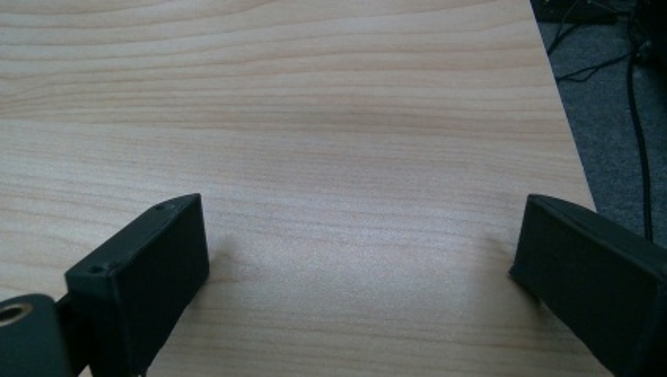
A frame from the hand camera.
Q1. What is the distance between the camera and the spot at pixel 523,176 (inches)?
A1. ~4.6 in

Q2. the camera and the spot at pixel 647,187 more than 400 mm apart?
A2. Yes

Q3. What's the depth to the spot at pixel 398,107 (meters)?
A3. ~0.130 m

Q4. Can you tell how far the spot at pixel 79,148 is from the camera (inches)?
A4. ~4.8 in

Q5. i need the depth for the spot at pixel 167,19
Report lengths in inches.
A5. ~5.9 in

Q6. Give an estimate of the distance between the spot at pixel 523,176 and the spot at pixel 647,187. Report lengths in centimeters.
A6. ~105.4 cm

